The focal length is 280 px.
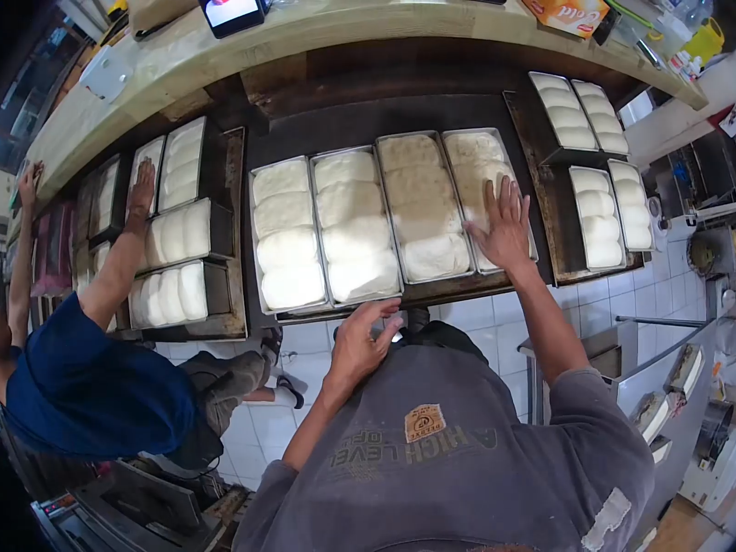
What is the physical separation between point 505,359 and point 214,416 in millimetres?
1488

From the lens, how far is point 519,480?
163 millimetres

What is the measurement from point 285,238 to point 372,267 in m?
0.192

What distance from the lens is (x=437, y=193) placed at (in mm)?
549

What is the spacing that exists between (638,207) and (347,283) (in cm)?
79.9

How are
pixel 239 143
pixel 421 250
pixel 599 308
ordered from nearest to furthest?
pixel 421 250, pixel 239 143, pixel 599 308

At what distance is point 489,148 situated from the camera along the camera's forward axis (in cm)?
55.7

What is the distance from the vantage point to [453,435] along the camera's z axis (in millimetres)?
256

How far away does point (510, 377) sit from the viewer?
4.801 ft

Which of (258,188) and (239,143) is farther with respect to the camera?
(239,143)

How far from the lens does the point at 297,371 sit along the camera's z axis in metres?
1.490

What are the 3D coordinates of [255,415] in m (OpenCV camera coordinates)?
(-0.727, 0.875, 1.527)

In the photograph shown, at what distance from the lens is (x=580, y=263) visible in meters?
0.630

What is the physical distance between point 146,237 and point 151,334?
277 millimetres

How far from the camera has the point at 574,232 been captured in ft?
2.032

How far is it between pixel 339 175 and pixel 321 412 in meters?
0.452

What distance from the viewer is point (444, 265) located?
0.535m

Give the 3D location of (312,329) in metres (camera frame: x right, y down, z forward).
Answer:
(-0.316, 0.300, 1.557)

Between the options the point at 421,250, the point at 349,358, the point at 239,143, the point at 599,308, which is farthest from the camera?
the point at 599,308

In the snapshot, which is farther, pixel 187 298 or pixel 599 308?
pixel 599 308

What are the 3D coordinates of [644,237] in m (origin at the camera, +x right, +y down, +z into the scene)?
(0.744, -0.105, 0.480)

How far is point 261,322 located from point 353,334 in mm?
1165
